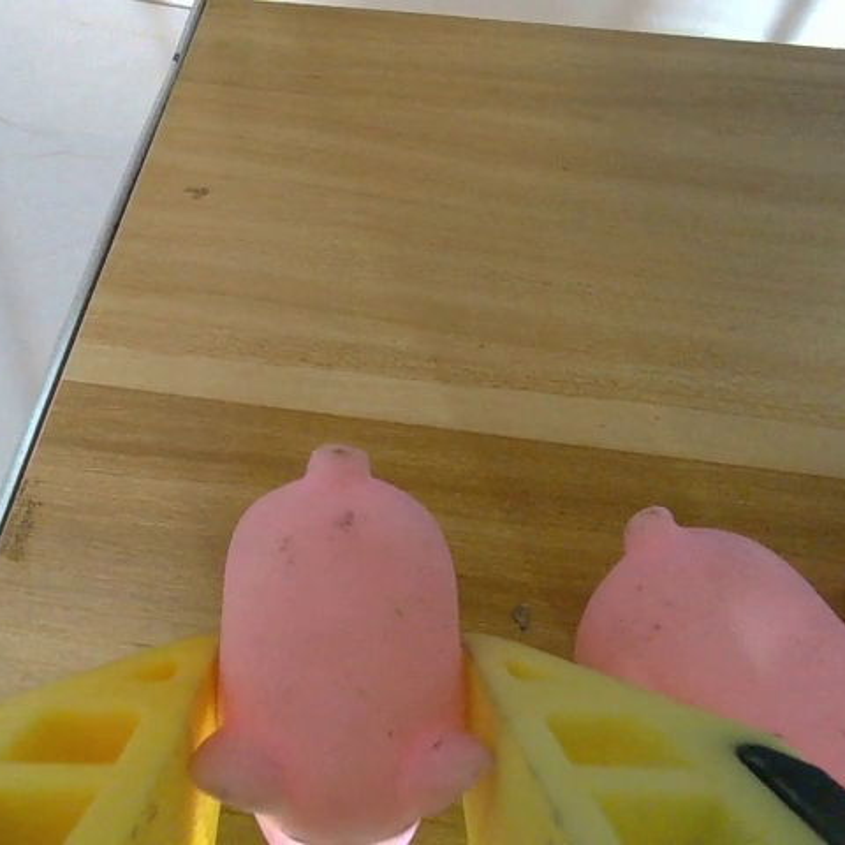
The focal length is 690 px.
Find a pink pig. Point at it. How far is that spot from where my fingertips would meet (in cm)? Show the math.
Where the fingertips would meet: at (344, 669), depth ≈ 9.4 cm
Pink pig: at (344, 743), depth ≈ 7.1 cm
Forward = object depth - fingertip depth = 7.1 - 9.4 = -2.3 cm
Right of the fingertips ≈ 0.0 cm
Down from the fingertips ≈ 0.0 cm
Total distance = √(forward² + right² + down²) = √((-2.3)² + 0.0² + 0.0²) = 2.3 cm
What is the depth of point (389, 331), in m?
0.130
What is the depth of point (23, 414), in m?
0.304
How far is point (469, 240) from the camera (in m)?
0.140
